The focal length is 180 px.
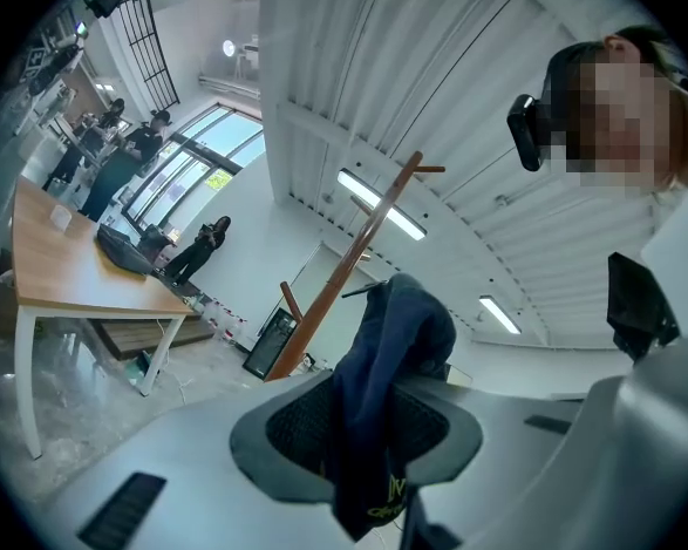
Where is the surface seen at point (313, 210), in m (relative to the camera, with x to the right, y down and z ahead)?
(-0.635, -1.334, 3.538)

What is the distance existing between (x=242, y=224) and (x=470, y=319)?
5.41 m

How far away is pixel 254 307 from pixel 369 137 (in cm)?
310.6

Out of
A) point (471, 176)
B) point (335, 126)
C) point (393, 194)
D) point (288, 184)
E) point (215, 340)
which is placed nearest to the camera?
point (393, 194)

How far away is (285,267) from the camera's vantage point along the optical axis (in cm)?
331.3

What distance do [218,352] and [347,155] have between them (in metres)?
3.13

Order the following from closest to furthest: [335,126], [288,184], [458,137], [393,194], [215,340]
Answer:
[393,194] < [458,137] < [335,126] < [215,340] < [288,184]

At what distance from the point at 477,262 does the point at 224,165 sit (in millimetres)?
5727

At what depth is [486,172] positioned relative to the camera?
120.4cm

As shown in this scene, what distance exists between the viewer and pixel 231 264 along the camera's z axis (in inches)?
119.66

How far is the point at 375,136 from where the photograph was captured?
157.6cm

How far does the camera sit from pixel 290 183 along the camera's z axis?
3.14 metres

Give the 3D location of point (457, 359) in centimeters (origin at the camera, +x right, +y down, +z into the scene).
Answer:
(276.7, 206.5, 357.9)

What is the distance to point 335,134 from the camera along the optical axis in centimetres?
163.7

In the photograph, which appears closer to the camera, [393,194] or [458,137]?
[393,194]

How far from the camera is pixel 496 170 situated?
3.699 feet

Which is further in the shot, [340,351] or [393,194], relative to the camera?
[340,351]

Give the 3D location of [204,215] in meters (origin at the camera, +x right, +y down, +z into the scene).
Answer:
(-2.883, -1.247, 3.072)

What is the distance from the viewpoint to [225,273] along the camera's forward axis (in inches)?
117.13

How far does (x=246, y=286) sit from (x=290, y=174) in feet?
7.11

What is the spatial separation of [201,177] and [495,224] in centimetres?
601.5

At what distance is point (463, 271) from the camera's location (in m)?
2.46

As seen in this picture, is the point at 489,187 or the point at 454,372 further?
the point at 454,372
